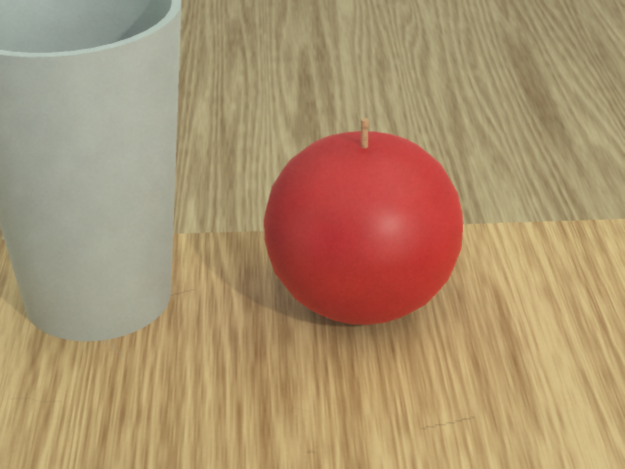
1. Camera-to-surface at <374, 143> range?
approx. 42.0 cm
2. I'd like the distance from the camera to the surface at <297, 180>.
approx. 41.6 cm
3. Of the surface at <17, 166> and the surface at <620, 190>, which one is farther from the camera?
the surface at <620, 190>
